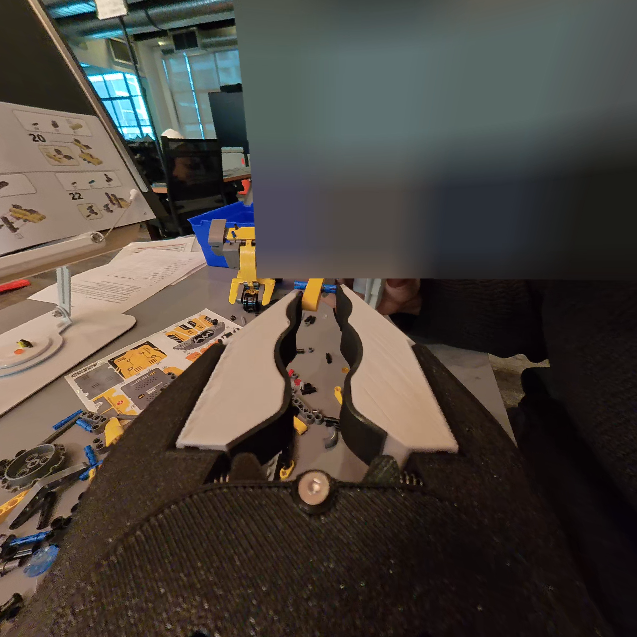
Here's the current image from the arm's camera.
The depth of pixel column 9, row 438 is 0.251 metres.
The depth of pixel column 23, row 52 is 0.280 metres.
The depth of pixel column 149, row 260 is 0.635 metres.
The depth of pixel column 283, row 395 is 0.076 metres.
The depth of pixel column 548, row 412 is 0.270 metres.
